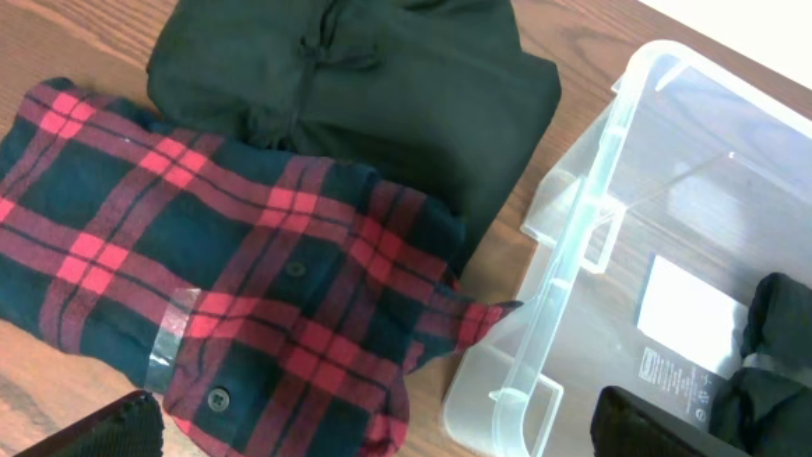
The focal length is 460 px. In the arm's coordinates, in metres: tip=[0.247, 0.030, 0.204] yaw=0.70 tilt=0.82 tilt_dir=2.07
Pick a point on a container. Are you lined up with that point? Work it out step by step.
Container: pixel (670, 210)
Going straight down, the gripper lands at: (306, 413)
Gap right in the picture ≈ 0.289 m
Gap up in the picture ≈ 0.159 m
Picture right, in the arm's axes = (cos(yaw), sin(yaw)) = (cos(0.70), sin(0.70)) = (0.765, 0.644)
Picture up, in the arm's axes = (-sin(yaw), cos(yaw)) = (-0.644, 0.765)
Move = gap right · picture right + gap up · picture up = 0.289 · (0.765, 0.644) + 0.159 · (-0.644, 0.765) = (0.119, 0.308) m
New position = tip + move = (0.247, 0.030) + (0.119, 0.308) = (0.366, 0.338) m
Distance to move = √(0.119² + 0.308²) = 0.330 m
Lined up (within 0.02 m)? 0.330 ≥ 0.02, so no
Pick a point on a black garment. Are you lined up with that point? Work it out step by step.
Black garment: pixel (394, 84)
Going straight down, the gripper lands at: (306, 413)
Gap right in the picture ≈ 0.052 m
Gap up in the picture ≈ 0.223 m
Picture right, in the arm's axes = (cos(yaw), sin(yaw)) = (cos(0.70), sin(0.70)) = (0.765, 0.644)
Picture up, in the arm's axes = (-sin(yaw), cos(yaw)) = (-0.644, 0.765)
Move = gap right · picture right + gap up · picture up = 0.052 · (0.765, 0.644) + 0.223 · (-0.644, 0.765) = (-0.104, 0.204) m
New position = tip + move = (0.247, 0.030) + (-0.104, 0.204) = (0.143, 0.234) m
Distance to move = √((-0.104)² + 0.204²) = 0.229 m
Lined up (within 0.02 m)? 0.229 ≥ 0.02, so no
